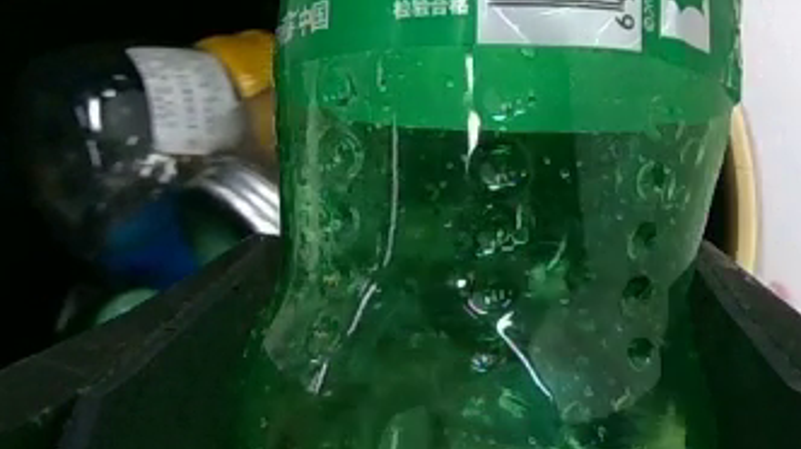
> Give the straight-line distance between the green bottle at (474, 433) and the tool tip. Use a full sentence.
The distance separating the green bottle from the fingertips is 5.0cm.
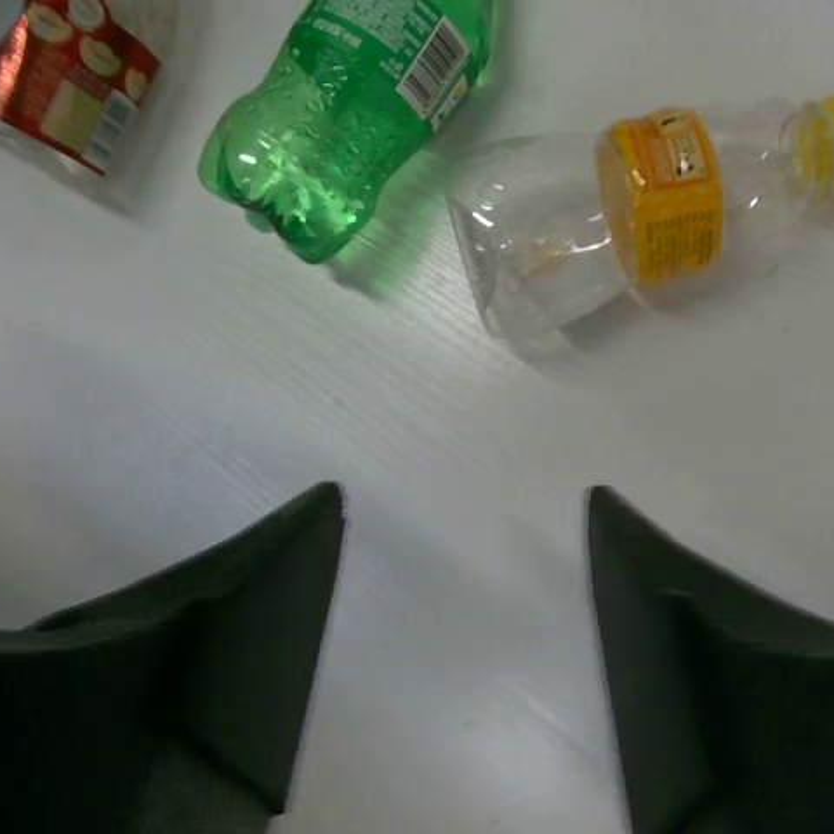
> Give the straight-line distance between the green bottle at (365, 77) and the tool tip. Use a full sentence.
The distance separating the green bottle from the fingertips is 15.8cm.
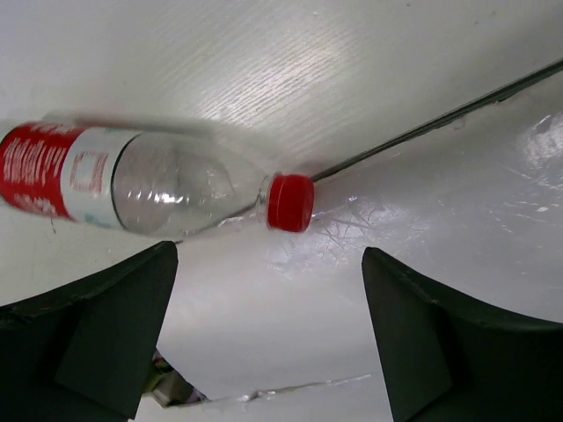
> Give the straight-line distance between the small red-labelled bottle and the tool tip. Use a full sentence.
The distance separating the small red-labelled bottle from the fingertips is 7.1cm.
